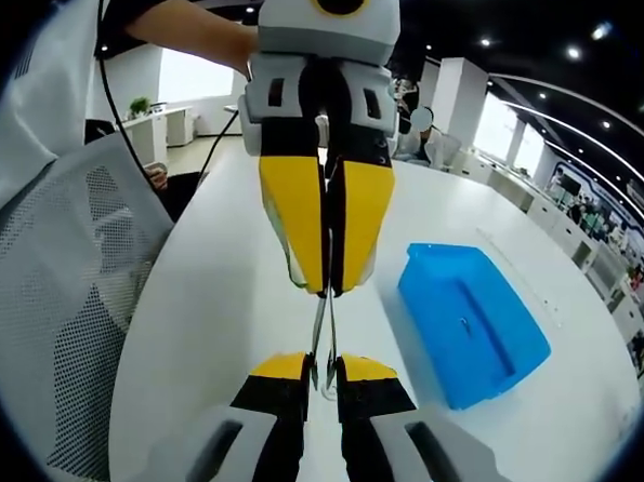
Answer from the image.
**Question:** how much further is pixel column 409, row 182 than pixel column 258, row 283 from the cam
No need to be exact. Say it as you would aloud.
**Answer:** Thirty-seven centimetres.

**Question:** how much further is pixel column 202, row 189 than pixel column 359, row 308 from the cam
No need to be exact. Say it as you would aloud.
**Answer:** Sixteen centimetres.

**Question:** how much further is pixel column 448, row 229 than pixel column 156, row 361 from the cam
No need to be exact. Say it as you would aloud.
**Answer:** Twenty-six centimetres.

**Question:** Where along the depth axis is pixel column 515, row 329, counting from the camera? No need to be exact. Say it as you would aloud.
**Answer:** Seventeen centimetres.

